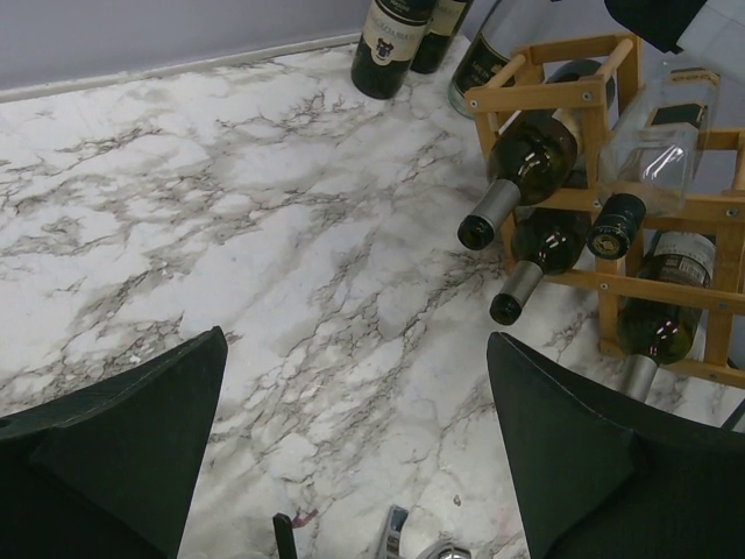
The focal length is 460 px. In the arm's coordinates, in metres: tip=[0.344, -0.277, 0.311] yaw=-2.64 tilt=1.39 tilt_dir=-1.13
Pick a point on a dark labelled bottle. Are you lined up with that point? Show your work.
Dark labelled bottle: pixel (550, 239)
Where the gripper would land if lowered vertically: (260, 462)
Gap right in the image ≈ 0.255 m
Gap up in the image ≈ 0.211 m
Image right, in the arm's axes = (cos(yaw), sin(yaw)) = (cos(-2.64), sin(-2.64)) = (-0.877, -0.481)
Image up, in the arm's axes = (-sin(yaw), cos(yaw)) = (0.481, -0.877)
Move = gap right × image right + gap up × image up = 0.255 × (-0.877, -0.481) + 0.211 × (0.481, -0.877) = (-0.122, -0.308) m
New position = tip + move = (0.344, -0.277) + (-0.122, -0.308) = (0.222, -0.585) m
Length of the move = √((-0.122)² + (-0.308)²) = 0.331 m
Lined up (within 0.02 m)? 0.331 ≥ 0.02, so no
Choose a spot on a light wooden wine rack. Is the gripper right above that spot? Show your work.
Light wooden wine rack: pixel (717, 216)
Where the gripper would land if lowered vertically: (260, 462)
Gap right in the image ≈ 0.326 m
Gap up in the image ≈ 0.175 m
Image right, in the arm's axes = (cos(yaw), sin(yaw)) = (cos(-2.64), sin(-2.64)) = (-0.877, -0.481)
Image up, in the arm's axes = (-sin(yaw), cos(yaw)) = (0.481, -0.877)
Move = gap right × image right + gap up × image up = 0.326 × (-0.877, -0.481) + 0.175 × (0.481, -0.877) = (-0.202, -0.310) m
New position = tip + move = (0.344, -0.277) + (-0.202, -0.310) = (0.142, -0.587) m
Length of the move = √((-0.202)² + (-0.310)²) = 0.370 m
Lined up (within 0.02 m)? 0.370 ≥ 0.02, so no
